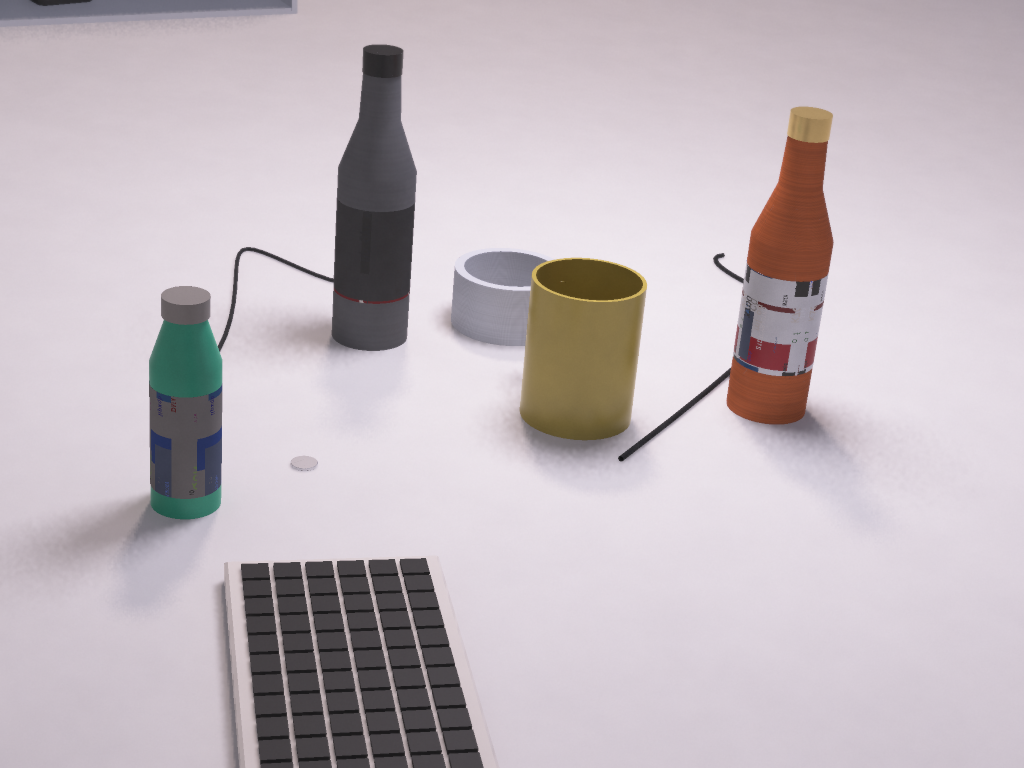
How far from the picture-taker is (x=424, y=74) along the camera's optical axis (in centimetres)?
209.3

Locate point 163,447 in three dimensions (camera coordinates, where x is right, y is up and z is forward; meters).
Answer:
(-0.218, -0.040, 1.103)

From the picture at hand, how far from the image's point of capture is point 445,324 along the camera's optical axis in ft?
4.70

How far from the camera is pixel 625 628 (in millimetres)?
1049

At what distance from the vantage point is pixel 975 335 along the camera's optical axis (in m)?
1.50

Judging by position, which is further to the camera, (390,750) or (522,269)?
(522,269)

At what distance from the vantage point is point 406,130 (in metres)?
1.89

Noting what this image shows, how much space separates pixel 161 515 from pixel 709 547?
35.2cm

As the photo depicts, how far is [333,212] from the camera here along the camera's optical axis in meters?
1.65

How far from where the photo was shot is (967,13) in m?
2.62

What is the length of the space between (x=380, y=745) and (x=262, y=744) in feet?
0.20

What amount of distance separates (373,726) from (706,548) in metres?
0.31

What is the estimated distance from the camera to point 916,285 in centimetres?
159.6

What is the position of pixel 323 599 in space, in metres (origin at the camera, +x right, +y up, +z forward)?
(-0.109, -0.125, 1.020)

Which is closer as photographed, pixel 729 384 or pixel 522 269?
pixel 729 384

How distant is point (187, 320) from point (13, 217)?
568mm

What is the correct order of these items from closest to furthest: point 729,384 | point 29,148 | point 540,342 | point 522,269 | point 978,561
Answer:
point 978,561
point 540,342
point 729,384
point 522,269
point 29,148

